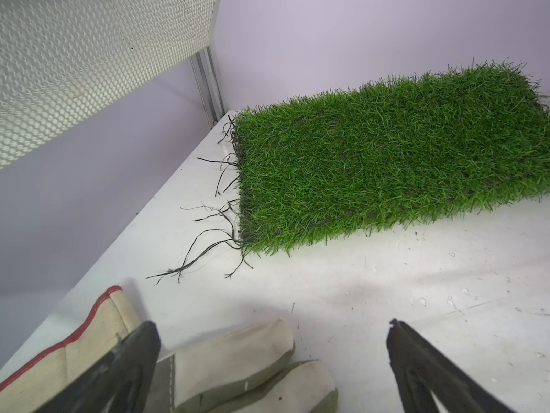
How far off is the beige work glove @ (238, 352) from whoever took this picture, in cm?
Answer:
I'd estimate 14.1 cm.
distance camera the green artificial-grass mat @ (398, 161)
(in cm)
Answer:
About 22.8 cm from the camera.
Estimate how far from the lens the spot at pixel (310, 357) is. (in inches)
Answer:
The spot at pixel (310, 357) sits about 6.1 in away.
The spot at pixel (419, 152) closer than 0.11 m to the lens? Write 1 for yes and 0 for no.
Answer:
0
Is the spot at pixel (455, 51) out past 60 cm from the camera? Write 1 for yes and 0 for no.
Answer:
0
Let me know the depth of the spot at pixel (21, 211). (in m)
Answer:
The camera is 0.208 m from the spot at pixel (21, 211).
